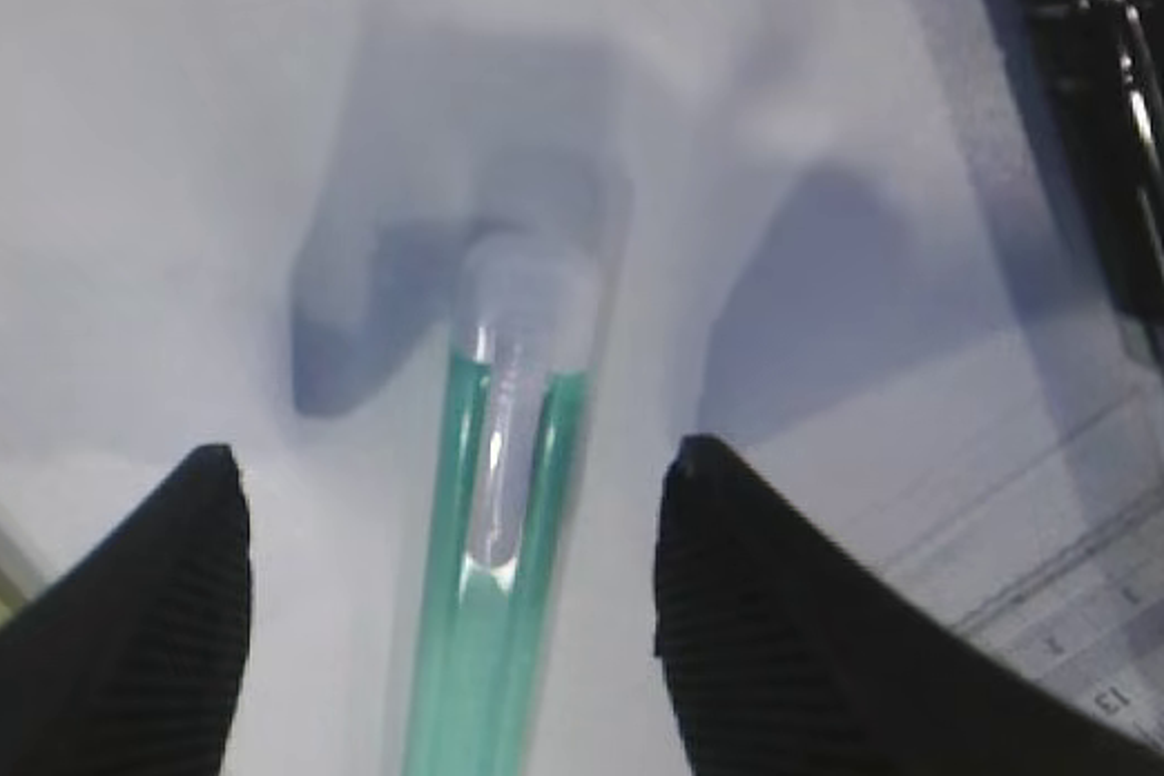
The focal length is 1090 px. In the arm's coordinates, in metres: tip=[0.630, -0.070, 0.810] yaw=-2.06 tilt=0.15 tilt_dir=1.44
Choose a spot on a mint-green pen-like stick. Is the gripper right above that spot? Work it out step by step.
Mint-green pen-like stick: at (487, 685)
Going straight down, the gripper lands at: (448, 455)
Error right in the picture ~ 0.005 m
Error up in the picture ~ -0.036 m
Picture right, in the arm's axes = (cos(yaw), sin(yaw)) = (cos(-2.06), sin(-2.06)) = (-0.470, -0.883)
Picture up, in the arm's axes = (-sin(yaw), cos(yaw)) = (0.883, -0.470)
Move = error right * picture right + error up * picture up = 0.005 * (-0.470, -0.883) + (-0.036) * (0.883, -0.470) = (-0.034, 0.013) m
New position = tip + move = (0.630, -0.070) + (-0.034, 0.013) = (0.596, -0.057) m
Distance to move = sqrt((-0.034)**2 + 0.013**2) = 0.036 m
Lined up (within 0.02 m)? 0.036 >= 0.02, so no
